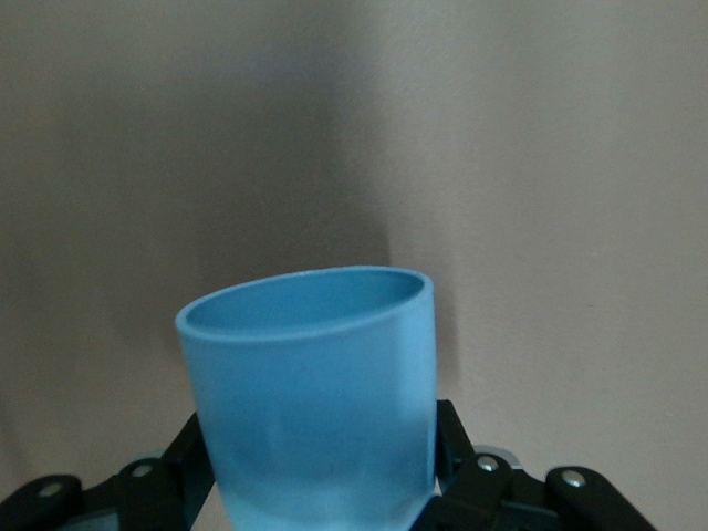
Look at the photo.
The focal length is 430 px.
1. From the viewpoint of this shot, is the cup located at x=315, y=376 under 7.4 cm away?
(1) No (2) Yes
(1)
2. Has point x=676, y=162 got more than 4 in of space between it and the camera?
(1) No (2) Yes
(2)
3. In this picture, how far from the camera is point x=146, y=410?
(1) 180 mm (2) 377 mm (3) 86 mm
(1)
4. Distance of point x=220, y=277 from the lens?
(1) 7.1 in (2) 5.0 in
(1)
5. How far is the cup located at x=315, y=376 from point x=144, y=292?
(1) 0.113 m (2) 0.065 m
(1)
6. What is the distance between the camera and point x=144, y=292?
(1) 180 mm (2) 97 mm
(1)
